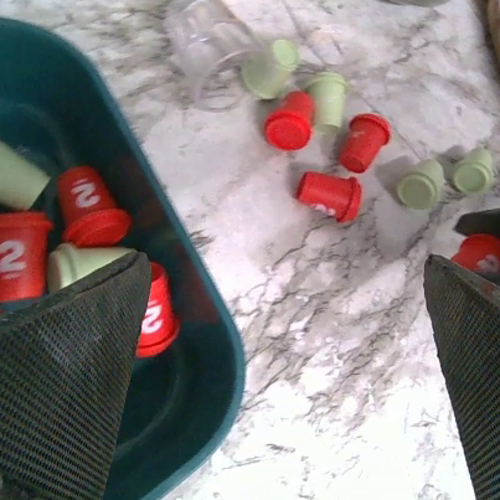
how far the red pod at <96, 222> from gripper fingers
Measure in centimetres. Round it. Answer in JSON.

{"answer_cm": 15}

